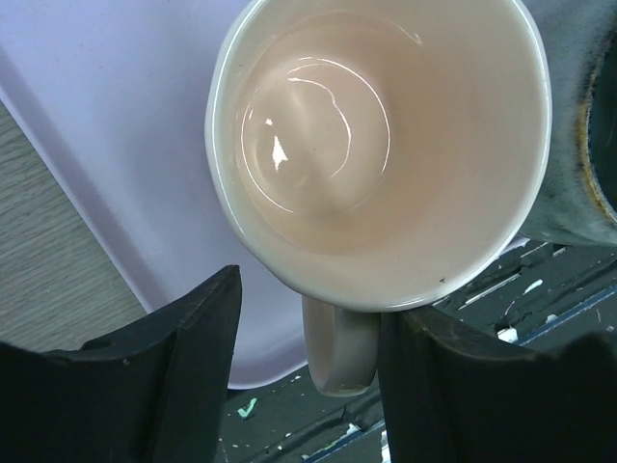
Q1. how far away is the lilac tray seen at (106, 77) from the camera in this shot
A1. 15.0 cm

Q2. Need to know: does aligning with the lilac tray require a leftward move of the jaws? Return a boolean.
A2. true

